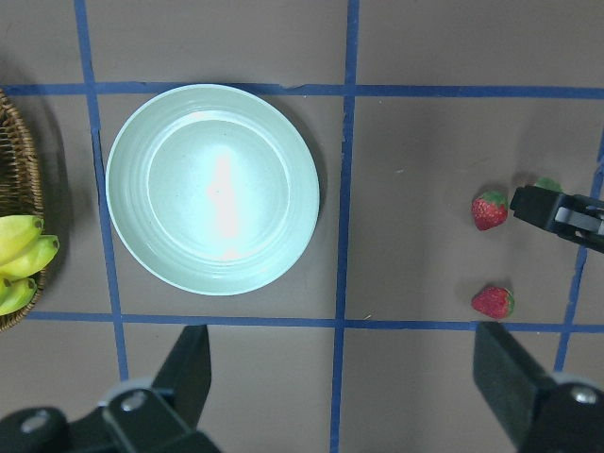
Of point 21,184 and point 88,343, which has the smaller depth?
point 21,184
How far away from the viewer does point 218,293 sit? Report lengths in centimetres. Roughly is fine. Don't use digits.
forty-three centimetres
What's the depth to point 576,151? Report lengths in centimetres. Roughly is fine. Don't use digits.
forty-one centimetres
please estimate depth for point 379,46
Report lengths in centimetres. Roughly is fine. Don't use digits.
thirty-nine centimetres
